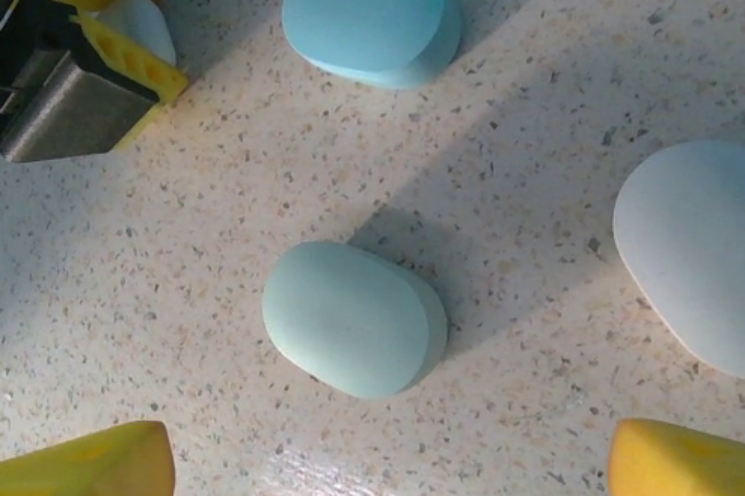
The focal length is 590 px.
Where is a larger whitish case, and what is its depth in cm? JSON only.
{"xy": [732, 258], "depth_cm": 13.3}
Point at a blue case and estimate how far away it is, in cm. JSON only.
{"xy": [367, 12], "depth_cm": 18.1}
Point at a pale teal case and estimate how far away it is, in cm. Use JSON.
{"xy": [352, 318], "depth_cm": 17.4}
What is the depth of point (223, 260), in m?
0.230
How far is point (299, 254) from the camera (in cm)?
18.6
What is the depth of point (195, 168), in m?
0.241
